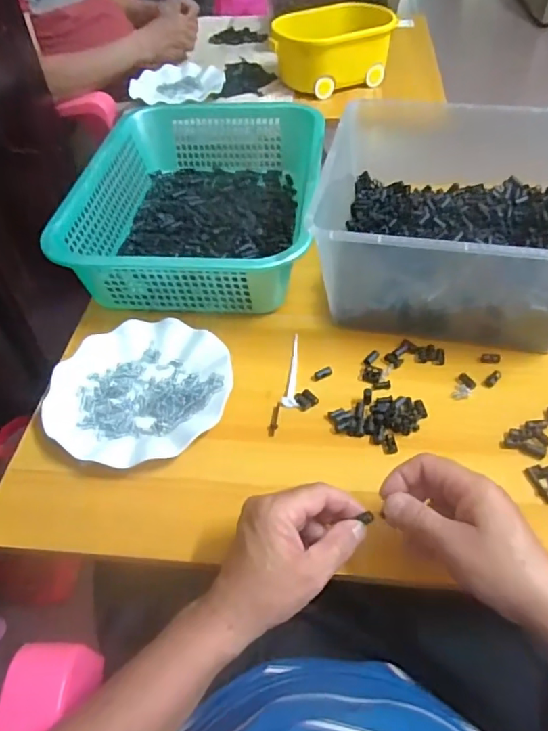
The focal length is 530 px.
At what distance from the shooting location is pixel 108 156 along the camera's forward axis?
28.44 inches

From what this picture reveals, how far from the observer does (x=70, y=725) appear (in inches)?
12.86

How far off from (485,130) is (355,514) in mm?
621

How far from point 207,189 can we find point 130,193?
0.11 meters

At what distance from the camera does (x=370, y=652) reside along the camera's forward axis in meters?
0.44

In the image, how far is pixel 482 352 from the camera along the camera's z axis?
56.6 cm

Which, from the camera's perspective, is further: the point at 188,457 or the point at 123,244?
the point at 123,244

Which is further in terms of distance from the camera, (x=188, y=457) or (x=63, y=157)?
(x=63, y=157)

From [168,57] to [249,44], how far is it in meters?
0.20

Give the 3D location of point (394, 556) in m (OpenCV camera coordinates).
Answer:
(0.101, 0.160, 0.449)

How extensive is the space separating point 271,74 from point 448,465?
970 millimetres

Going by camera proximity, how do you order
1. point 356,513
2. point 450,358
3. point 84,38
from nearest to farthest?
point 356,513 → point 450,358 → point 84,38

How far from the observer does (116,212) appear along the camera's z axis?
736mm

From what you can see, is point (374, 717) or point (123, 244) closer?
point (374, 717)

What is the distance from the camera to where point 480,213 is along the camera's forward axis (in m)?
0.66

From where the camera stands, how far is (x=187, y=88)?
106.0cm

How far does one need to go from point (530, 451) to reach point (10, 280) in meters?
0.83

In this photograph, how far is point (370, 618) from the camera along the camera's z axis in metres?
0.45

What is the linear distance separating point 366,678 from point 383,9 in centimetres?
108.2

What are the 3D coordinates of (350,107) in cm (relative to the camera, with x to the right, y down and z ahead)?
(9.5, -31.9, 66.0)

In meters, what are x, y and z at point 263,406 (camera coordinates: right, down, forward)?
(-0.011, 0.041, 0.539)

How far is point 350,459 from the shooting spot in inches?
19.75

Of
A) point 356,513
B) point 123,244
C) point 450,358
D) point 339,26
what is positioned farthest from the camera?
point 339,26
